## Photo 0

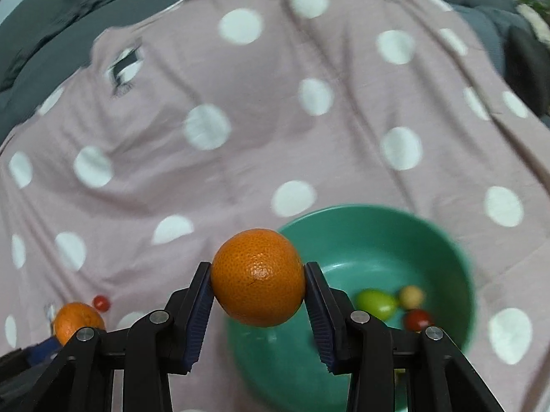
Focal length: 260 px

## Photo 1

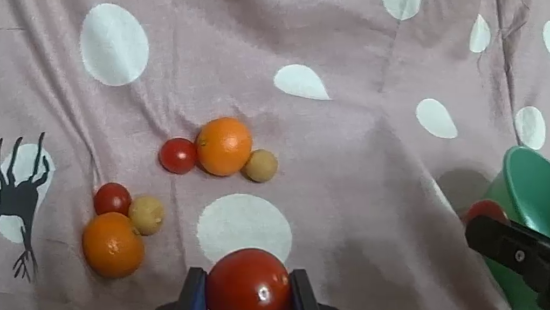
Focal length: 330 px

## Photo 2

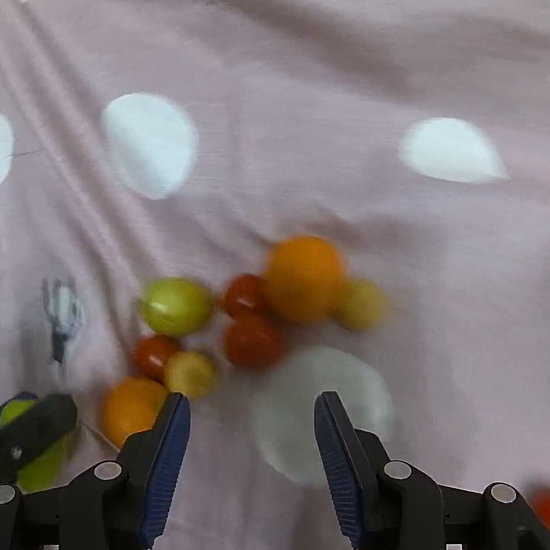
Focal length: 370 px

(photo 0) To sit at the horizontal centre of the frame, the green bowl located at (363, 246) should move left.
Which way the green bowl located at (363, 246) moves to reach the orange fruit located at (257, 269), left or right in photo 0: left.
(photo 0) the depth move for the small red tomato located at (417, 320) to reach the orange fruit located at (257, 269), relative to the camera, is closer
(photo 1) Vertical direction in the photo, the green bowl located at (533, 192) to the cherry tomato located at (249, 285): down.
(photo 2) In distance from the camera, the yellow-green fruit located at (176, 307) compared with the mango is farther.
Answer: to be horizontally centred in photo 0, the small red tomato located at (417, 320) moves left.
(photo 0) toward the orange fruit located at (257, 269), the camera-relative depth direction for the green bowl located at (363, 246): closer
